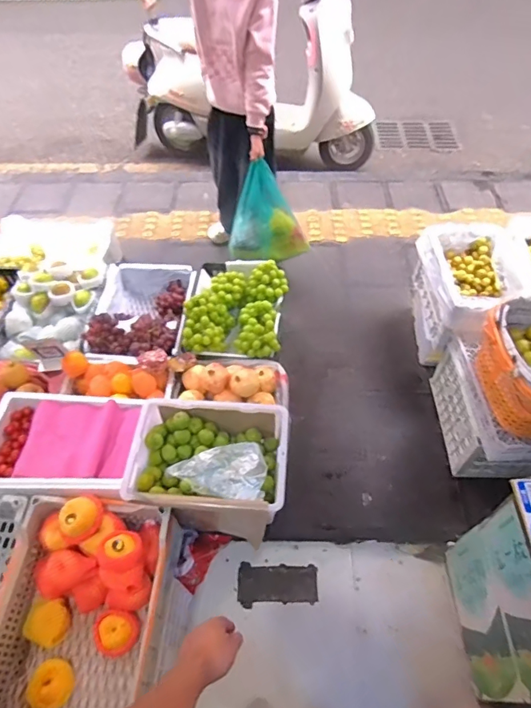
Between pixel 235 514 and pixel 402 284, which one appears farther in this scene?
pixel 402 284

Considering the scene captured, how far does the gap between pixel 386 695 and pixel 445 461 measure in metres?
0.747

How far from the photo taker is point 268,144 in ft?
5.865

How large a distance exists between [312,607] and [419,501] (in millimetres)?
498

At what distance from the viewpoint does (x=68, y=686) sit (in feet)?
3.321

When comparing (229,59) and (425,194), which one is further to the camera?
(425,194)

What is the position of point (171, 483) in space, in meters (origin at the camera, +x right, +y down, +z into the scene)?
(-0.251, 0.348, 1.187)

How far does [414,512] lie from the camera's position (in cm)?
148.4

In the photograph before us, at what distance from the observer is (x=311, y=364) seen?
71.91 inches

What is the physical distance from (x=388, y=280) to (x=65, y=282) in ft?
4.696

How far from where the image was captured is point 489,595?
113.6cm

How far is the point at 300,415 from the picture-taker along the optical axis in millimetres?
1686

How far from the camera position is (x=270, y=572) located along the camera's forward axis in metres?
1.474

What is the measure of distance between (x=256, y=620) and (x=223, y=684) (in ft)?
0.656

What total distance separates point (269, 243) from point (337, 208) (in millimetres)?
860

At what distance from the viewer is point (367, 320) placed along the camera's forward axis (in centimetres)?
204.0

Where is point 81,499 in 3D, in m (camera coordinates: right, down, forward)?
(-0.457, 0.362, 1.100)

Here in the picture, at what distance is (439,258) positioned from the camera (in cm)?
163.5

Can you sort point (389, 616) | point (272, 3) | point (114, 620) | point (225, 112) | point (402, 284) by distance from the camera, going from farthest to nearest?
point (402, 284) > point (225, 112) > point (272, 3) > point (389, 616) > point (114, 620)

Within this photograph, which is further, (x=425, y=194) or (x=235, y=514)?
(x=425, y=194)

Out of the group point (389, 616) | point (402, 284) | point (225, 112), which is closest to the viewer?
point (389, 616)

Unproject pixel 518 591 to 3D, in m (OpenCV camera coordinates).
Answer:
(0.573, 0.537, 0.988)

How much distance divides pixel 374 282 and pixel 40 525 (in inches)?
67.76
